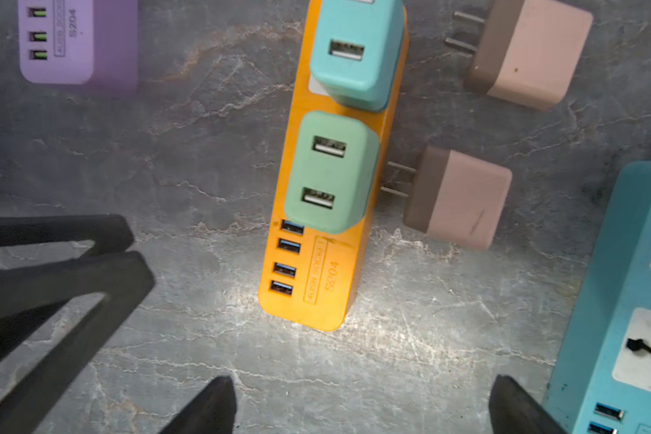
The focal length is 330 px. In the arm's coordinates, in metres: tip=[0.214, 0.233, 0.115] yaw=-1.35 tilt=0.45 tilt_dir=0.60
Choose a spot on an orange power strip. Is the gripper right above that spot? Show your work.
Orange power strip: at (328, 280)
Going straight down, the gripper lands at: (388, 287)
Error right in the picture: about -0.028 m
Error up in the picture: about 0.011 m
Picture right, in the arm's axes = (cos(yaw), sin(yaw)) = (cos(-1.35), sin(-1.35)) = (0.219, -0.976)
Picture up, in the arm's axes = (-sin(yaw), cos(yaw)) = (0.976, 0.219)
Move = error right * picture right + error up * picture up = -0.028 * (0.219, -0.976) + 0.011 * (0.976, 0.219) = (0.005, 0.030) m
New position = tip + move = (0.214, 0.233) + (0.005, 0.030) = (0.219, 0.263) m
Distance to move = sqrt(0.005^2 + 0.030^2) = 0.030 m
Lined up (within 0.02 m)? 0.030 >= 0.02, so no
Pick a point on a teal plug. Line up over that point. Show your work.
Teal plug: at (362, 30)
Going straight down, the gripper lands at: (388, 287)
Error right in the picture: about -0.002 m
Error up in the picture: about 0.106 m
Picture right, in the arm's axes = (cos(yaw), sin(yaw)) = (cos(-1.35), sin(-1.35)) = (0.219, -0.976)
Picture up, in the arm's axes = (-sin(yaw), cos(yaw)) = (0.976, 0.219)
Move = error right * picture right + error up * picture up = -0.002 * (0.219, -0.976) + 0.106 * (0.976, 0.219) = (0.103, 0.025) m
New position = tip + move = (0.214, 0.233) + (0.103, 0.025) = (0.317, 0.258) m
Distance to move = sqrt(0.103^2 + 0.025^2) = 0.106 m
Lined up already (within 0.02 m)? 0.106 >= 0.02, so no
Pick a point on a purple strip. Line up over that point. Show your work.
Purple strip: at (80, 25)
Going straight down, the gripper lands at: (388, 287)
Error right in the picture: about -0.168 m
Error up in the picture: about 0.140 m
Picture right, in the arm's axes = (cos(yaw), sin(yaw)) = (cos(-1.35), sin(-1.35)) = (0.219, -0.976)
Picture up, in the arm's axes = (-sin(yaw), cos(yaw)) = (0.976, 0.219)
Move = error right * picture right + error up * picture up = -0.168 * (0.219, -0.976) + 0.140 * (0.976, 0.219) = (0.100, 0.195) m
New position = tip + move = (0.214, 0.233) + (0.100, 0.195) = (0.314, 0.428) m
Distance to move = sqrt(0.100^2 + 0.195^2) = 0.219 m
Lined up already (within 0.02 m)? 0.219 >= 0.02, so no
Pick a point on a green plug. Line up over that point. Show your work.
Green plug: at (333, 172)
Going straight down, the gripper lands at: (388, 287)
Error right in the picture: about -0.013 m
Error up in the picture: about 0.060 m
Picture right, in the arm's axes = (cos(yaw), sin(yaw)) = (cos(-1.35), sin(-1.35)) = (0.219, -0.976)
Picture up, in the arm's axes = (-sin(yaw), cos(yaw)) = (0.976, 0.219)
Move = error right * picture right + error up * picture up = -0.013 * (0.219, -0.976) + 0.060 * (0.976, 0.219) = (0.056, 0.026) m
New position = tip + move = (0.214, 0.233) + (0.056, 0.026) = (0.270, 0.259) m
Distance to move = sqrt(0.056^2 + 0.026^2) = 0.062 m
Lined up already (within 0.02 m)? 0.062 >= 0.02, so no
